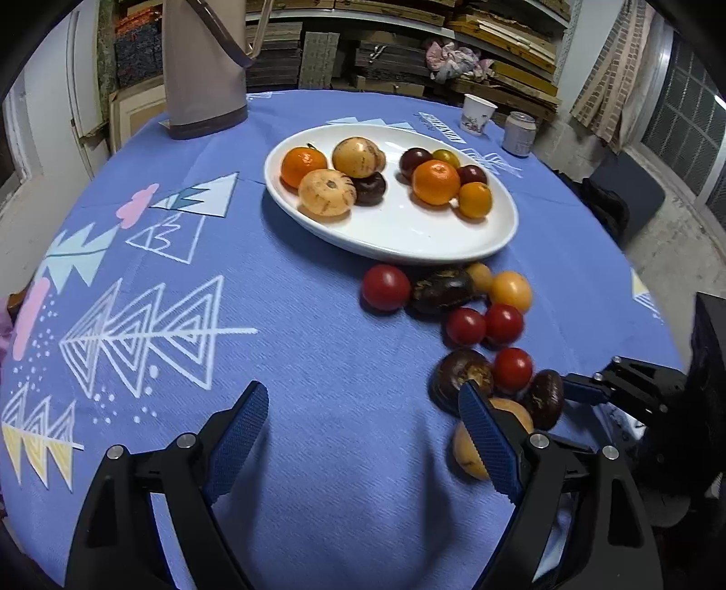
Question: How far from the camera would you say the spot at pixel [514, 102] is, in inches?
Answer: The camera is 41.5 inches from the spot at pixel [514, 102].

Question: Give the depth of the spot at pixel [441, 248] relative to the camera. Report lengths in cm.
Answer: The camera is 22.9 centimetres from the spot at pixel [441, 248].

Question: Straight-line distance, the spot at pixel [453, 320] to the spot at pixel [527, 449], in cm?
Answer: Around 11.1 centimetres.

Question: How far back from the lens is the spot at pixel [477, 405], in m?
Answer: Its depth is about 0.098 metres.

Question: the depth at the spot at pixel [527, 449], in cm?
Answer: Somewhere near 6.7 centimetres.

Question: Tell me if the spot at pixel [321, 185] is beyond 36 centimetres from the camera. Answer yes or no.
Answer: No

